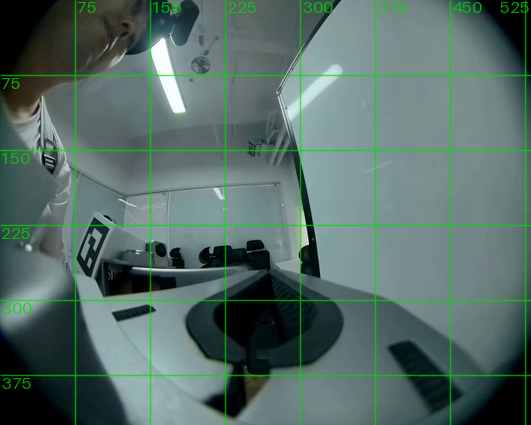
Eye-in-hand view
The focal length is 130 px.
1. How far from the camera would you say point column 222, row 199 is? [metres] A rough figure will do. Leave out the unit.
2.4
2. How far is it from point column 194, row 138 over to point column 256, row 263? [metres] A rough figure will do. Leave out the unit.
3.0
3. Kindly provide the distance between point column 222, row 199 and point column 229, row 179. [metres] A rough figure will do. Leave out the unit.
0.4
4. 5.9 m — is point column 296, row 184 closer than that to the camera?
Yes.
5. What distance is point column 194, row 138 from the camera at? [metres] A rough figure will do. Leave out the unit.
2.5
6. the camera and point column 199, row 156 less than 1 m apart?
No.
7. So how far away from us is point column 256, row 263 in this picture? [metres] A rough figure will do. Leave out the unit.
2.2
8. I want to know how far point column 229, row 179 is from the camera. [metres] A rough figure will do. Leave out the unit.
2.5
